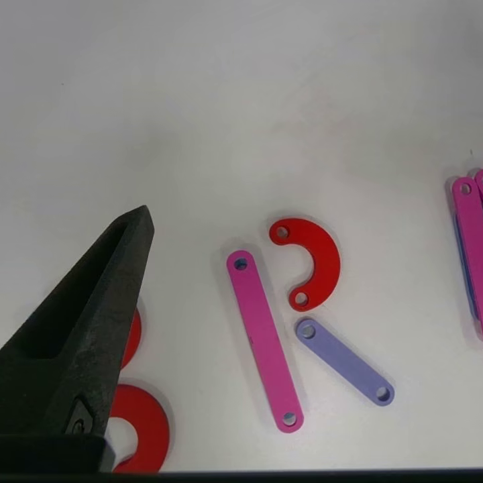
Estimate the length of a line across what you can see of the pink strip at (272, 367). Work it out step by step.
Physical size ≈ 13.2 cm
Edge pixels: (236, 251), (292, 431)
Size in the image = √((292 − 236)² + (431 − 251)²) = 189 px
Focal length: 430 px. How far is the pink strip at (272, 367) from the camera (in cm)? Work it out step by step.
Distance from the camera = focal length × physical size / size in the image = 430 × 13.2 / 189 = 30.0 cm
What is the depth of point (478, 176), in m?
0.334
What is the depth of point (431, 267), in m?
0.333
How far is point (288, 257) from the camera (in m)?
0.320
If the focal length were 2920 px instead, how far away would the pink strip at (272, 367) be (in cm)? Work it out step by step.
Distance from the camera = focal length × physical size / size in the image = 2920 × 13.2 / 189 = 203.9 cm
